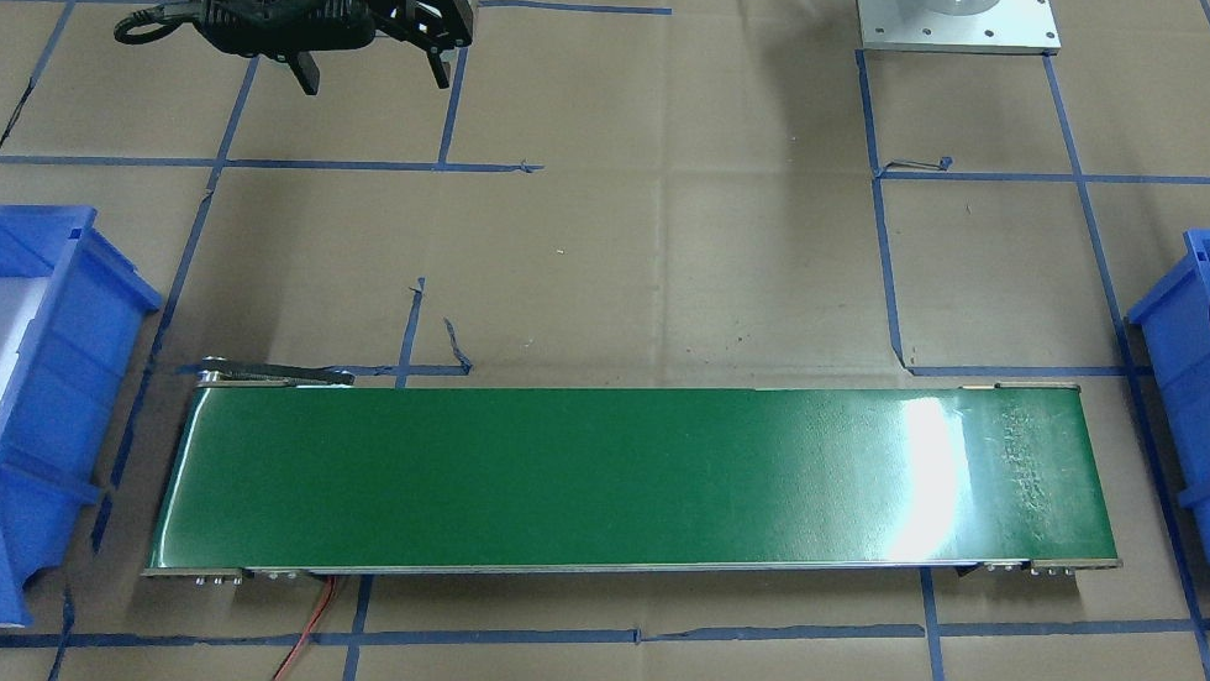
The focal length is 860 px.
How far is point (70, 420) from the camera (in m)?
0.746
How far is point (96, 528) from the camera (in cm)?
75.1
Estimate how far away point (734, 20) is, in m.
1.096
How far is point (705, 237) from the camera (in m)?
0.933
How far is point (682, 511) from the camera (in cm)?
72.1
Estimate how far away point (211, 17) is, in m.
0.443
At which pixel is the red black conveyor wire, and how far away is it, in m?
(329, 583), 0.733 m
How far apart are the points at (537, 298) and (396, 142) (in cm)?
26.5
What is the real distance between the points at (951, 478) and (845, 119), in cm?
45.4
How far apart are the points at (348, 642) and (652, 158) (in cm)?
55.4
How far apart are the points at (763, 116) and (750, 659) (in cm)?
58.5
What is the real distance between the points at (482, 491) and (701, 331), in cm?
26.6
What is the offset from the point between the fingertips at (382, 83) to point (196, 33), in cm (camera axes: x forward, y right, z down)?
-17.4, -2.6, 0.7
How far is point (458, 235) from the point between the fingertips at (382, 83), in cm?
31.7
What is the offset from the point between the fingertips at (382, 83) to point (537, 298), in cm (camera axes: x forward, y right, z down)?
26.6, 5.3, 17.3
